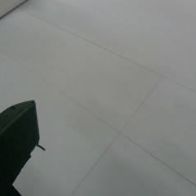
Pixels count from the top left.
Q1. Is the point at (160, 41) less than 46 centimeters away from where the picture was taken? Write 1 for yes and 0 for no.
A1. 1

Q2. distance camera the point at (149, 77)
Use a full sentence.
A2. The image puts the point at (149, 77) at a depth of 22.6 centimeters.

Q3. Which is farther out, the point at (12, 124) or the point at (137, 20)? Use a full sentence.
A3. Comparing the point at (137, 20) and the point at (12, 124), the more distant object is the point at (137, 20).

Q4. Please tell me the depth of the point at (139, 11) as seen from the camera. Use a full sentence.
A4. Relative to the camera, the point at (139, 11) sits at a depth of 29.6 centimeters.

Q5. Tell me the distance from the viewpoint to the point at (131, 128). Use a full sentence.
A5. The depth of the point at (131, 128) is 19.6 centimeters.

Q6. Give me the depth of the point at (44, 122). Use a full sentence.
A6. The scene depth at the point at (44, 122) is 21.9 centimeters.

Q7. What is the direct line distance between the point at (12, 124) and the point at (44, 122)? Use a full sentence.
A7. The point at (12, 124) and the point at (44, 122) are 15.3 centimeters apart.

